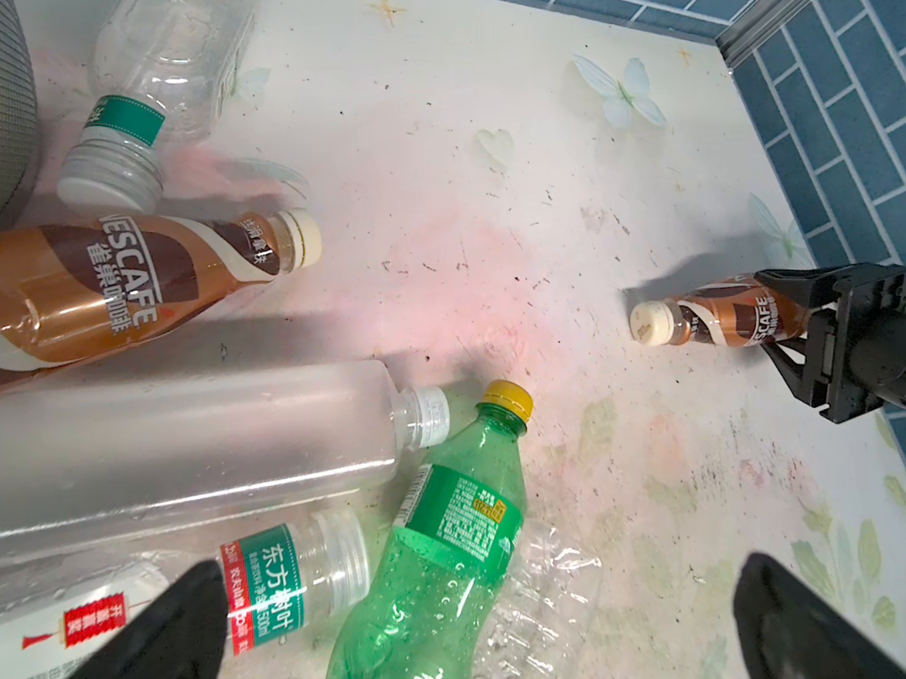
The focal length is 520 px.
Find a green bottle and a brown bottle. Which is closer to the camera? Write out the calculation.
Green bottle: pixel (408, 636), depth ~ 22.8 cm
Brown bottle: pixel (733, 311), depth ~ 41.1 cm
Comparison: 22.8 < 41.1
Closer: green bottle
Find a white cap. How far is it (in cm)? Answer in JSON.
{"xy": [294, 218], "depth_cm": 29.1}
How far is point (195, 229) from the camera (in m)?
0.253
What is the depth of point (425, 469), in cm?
26.9
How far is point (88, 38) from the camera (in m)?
0.309
